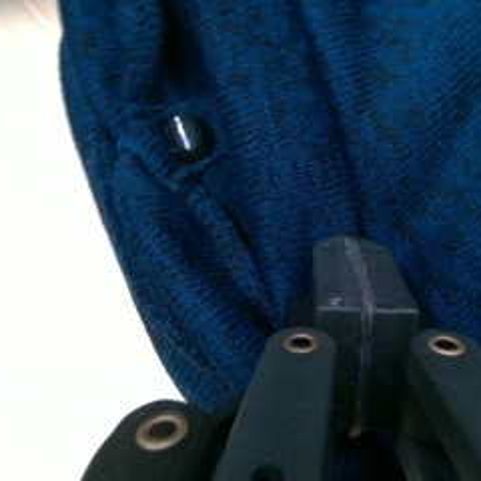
For the small dark button, is its width over 3cm? True or false?
=> false
Estimate the camera's range to the small dark button. No need to be exact.
=> Estimated at 12cm.
